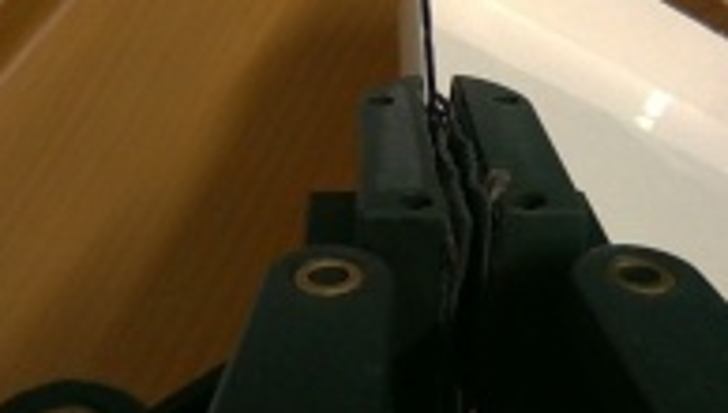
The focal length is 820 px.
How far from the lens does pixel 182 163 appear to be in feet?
0.596

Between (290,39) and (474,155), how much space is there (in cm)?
11.4

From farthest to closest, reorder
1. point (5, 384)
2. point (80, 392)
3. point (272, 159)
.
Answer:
point (272, 159)
point (5, 384)
point (80, 392)

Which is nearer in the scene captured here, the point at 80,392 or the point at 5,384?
the point at 80,392

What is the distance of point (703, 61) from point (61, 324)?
16.5cm

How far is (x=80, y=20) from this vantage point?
185 millimetres

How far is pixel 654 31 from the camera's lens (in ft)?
0.670

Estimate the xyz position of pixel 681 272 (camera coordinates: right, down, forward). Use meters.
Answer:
(0.028, 0.006, 0.074)

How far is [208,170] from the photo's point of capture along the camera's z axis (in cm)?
18.2

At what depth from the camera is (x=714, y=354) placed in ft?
0.210

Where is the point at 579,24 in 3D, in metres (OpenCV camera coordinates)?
(0.055, -0.046, 0.203)

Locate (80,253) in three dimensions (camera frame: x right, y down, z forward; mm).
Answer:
(-59, 10, 172)

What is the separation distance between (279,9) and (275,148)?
0.036 m

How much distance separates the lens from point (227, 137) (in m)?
0.186

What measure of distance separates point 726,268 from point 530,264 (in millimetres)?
136

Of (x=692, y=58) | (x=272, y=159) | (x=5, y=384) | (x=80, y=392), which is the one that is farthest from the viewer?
(x=692, y=58)

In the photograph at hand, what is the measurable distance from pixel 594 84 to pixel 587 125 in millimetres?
13

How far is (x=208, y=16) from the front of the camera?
19.2 centimetres

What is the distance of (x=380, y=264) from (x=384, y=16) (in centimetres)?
13.9

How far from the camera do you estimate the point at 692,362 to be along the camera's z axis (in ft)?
0.208

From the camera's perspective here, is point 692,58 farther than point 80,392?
Yes

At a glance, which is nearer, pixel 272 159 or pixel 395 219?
pixel 395 219

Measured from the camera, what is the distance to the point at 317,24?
198 millimetres
